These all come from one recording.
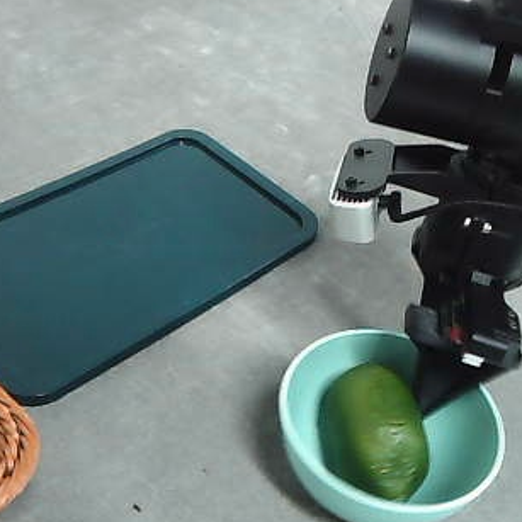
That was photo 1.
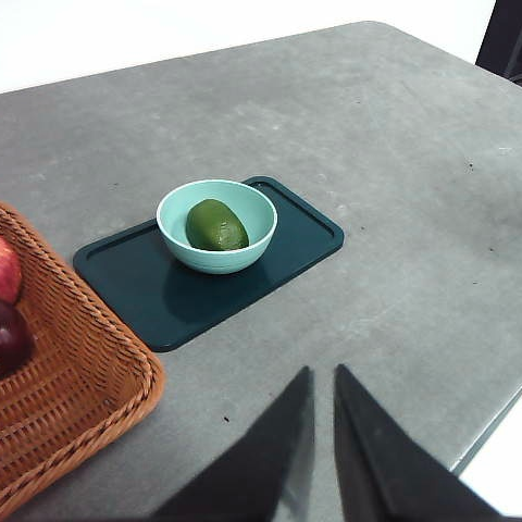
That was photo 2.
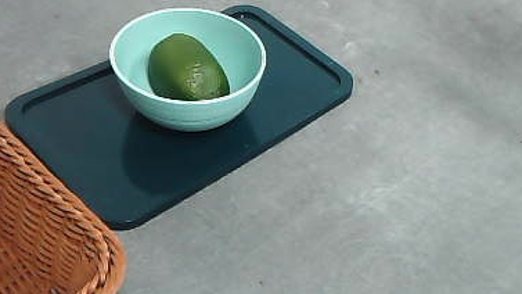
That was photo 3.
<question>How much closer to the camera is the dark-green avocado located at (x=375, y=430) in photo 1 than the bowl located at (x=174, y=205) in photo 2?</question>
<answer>124 millimeters</answer>
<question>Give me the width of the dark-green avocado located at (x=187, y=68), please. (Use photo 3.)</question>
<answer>59 millimeters</answer>
